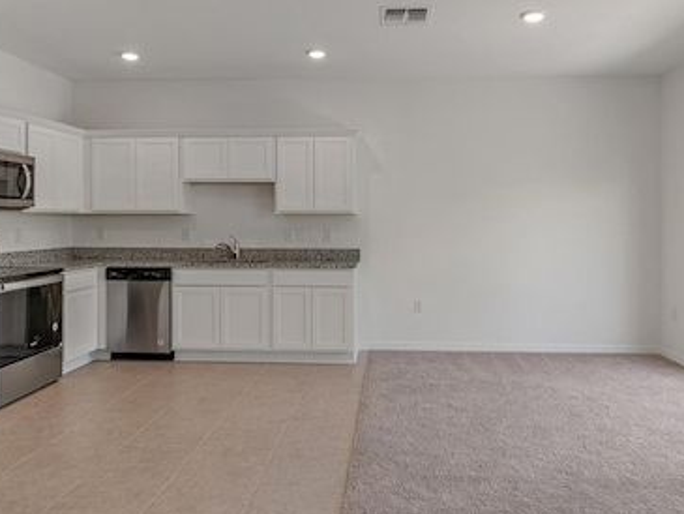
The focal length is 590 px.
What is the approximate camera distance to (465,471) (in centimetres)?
312

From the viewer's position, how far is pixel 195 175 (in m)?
5.69

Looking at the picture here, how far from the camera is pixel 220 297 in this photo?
217 inches

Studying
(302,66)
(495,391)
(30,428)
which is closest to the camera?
(30,428)

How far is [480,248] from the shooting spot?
595cm

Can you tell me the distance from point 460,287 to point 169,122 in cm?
346

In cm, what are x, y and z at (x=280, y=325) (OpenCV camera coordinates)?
(-58, 63, 548)

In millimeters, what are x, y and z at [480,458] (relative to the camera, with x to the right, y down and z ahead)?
(760, 1103, 3297)

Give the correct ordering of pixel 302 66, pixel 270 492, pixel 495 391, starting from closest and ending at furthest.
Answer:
pixel 270 492
pixel 495 391
pixel 302 66

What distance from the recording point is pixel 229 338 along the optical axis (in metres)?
5.51

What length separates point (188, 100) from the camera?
6052mm

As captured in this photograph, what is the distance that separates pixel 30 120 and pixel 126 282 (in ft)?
5.43

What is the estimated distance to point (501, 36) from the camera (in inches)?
179

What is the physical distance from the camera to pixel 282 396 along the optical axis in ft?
14.7

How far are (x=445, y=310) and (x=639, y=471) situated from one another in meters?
2.97

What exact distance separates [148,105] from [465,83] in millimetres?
3288

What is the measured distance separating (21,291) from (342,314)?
2.64m

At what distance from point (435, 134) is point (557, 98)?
125cm

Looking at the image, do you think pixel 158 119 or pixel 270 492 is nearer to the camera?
pixel 270 492

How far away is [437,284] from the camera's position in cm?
598

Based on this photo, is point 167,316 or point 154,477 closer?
point 154,477

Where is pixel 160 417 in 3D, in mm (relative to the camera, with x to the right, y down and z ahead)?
(-1225, 1071, 3975)

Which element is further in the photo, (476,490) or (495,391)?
(495,391)
